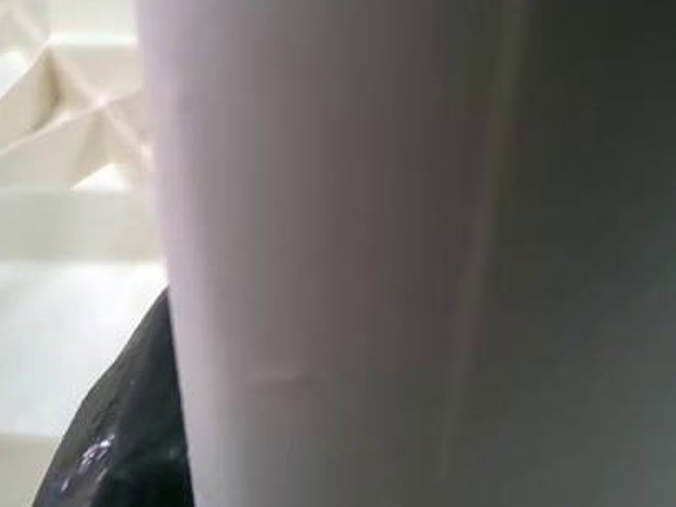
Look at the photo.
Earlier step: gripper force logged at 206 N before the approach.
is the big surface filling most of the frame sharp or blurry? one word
Blurry
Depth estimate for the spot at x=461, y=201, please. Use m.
Approximately 0.049 m
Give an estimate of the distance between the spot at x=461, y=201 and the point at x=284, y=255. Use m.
Approximately 0.014 m
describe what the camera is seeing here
A blurry, pale grey surface fills most of the close-up view, with a glossy black item at the lower left and a cream ribbed structure behind it.
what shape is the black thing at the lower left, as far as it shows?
It looks roughly triangular, with a sloping left edge.
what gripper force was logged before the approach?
206 N
